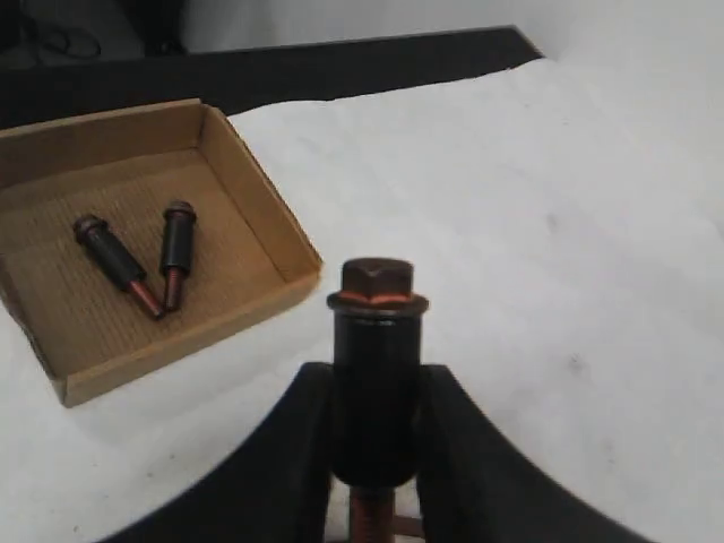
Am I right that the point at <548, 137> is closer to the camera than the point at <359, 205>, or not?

no

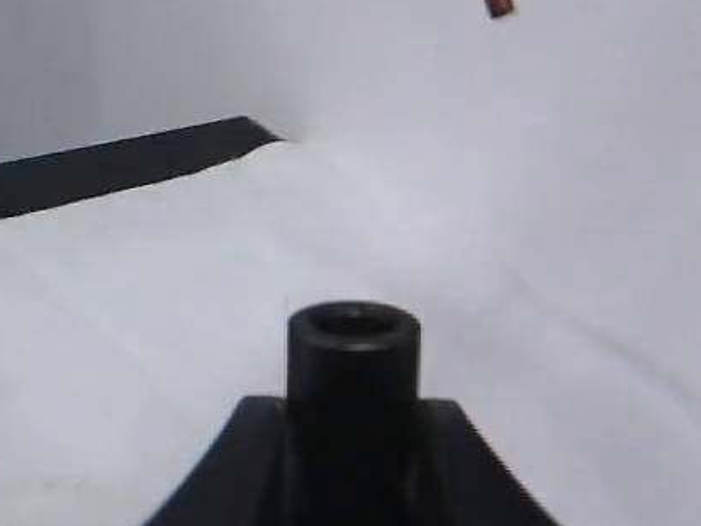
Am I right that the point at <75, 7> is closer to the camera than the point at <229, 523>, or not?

no

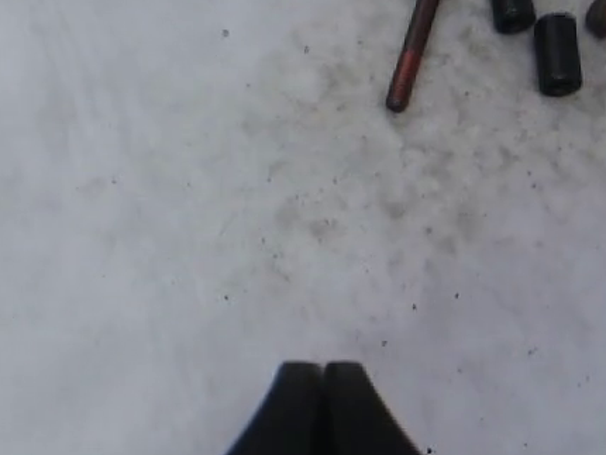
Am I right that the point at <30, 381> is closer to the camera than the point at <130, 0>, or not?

yes

